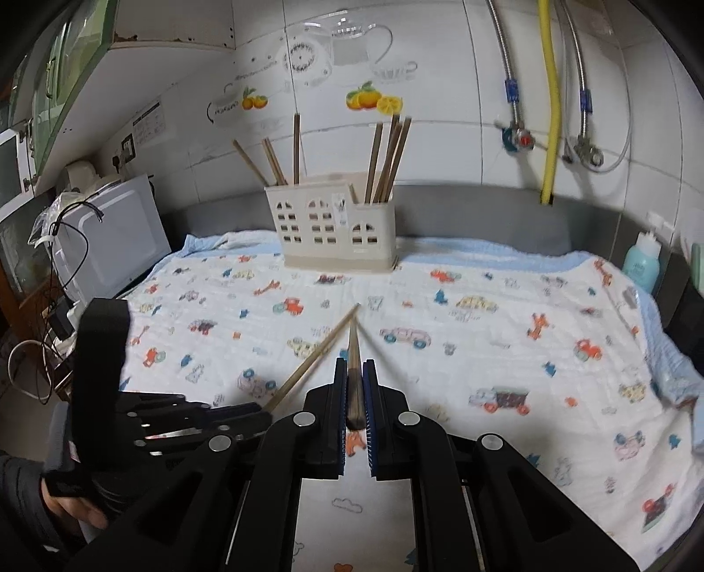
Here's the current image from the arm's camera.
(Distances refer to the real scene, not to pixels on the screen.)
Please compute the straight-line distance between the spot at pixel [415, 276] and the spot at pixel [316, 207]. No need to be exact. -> 175 mm
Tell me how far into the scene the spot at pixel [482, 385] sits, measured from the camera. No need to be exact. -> 221 mm
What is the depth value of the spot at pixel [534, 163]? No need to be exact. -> 348 mm
